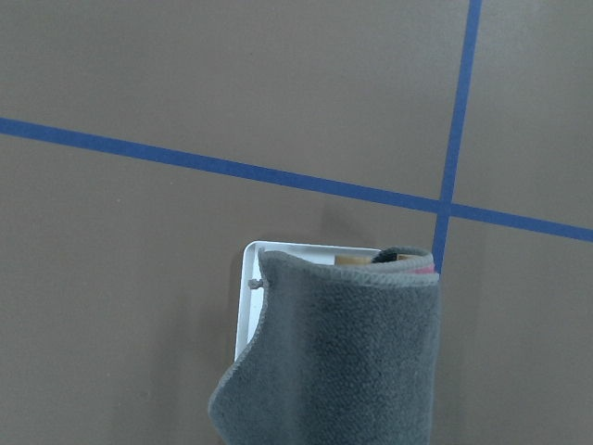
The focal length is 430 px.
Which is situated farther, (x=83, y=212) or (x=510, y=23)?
(x=510, y=23)

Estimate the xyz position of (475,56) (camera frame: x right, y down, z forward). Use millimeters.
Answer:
(138, -130, 332)

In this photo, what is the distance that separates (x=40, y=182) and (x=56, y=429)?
15.9 cm

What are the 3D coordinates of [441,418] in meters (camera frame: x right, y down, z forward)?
(0.110, 0.147, 0.328)

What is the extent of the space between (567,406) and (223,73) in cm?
37.4

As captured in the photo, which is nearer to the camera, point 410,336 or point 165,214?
point 410,336

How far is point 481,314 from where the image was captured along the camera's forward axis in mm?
334

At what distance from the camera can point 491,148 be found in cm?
33.5

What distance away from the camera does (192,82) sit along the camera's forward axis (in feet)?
0.953

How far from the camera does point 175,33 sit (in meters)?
0.288

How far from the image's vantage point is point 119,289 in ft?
0.925

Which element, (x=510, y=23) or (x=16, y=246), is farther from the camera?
(x=510, y=23)

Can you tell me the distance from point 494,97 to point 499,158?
0.154 ft

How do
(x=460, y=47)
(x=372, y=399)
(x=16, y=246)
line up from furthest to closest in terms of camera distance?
1. (x=460, y=47)
2. (x=16, y=246)
3. (x=372, y=399)

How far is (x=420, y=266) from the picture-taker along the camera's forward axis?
19.0cm

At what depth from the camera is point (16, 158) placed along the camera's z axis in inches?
10.62

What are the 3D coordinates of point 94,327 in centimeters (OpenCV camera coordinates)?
(-13.1, 6.6, 27.9)

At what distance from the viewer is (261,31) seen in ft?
0.983

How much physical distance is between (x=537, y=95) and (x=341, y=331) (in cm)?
28.3

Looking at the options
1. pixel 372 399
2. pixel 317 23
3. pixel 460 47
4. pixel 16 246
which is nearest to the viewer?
pixel 372 399

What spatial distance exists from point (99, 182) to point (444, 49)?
26.6cm

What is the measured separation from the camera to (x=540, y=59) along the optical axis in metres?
0.344

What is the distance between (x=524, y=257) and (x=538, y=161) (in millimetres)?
77
